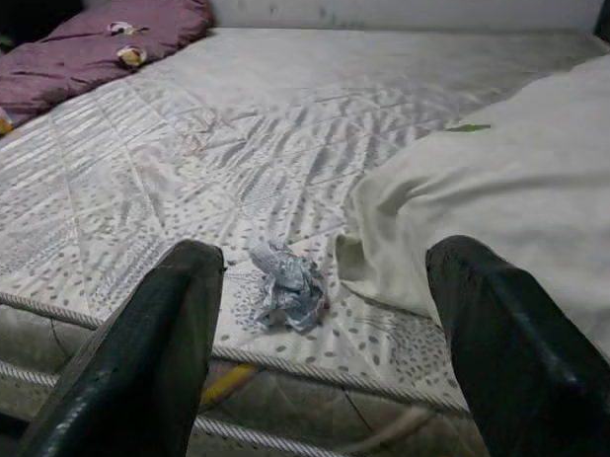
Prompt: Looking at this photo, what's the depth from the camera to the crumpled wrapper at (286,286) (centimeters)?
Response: 36.3 cm

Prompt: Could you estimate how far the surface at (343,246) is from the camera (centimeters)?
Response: 39.0 cm

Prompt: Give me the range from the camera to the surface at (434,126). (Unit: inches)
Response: 28.1 in

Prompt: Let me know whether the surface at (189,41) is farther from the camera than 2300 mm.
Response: nope

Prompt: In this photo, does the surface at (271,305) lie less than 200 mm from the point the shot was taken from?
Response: nope

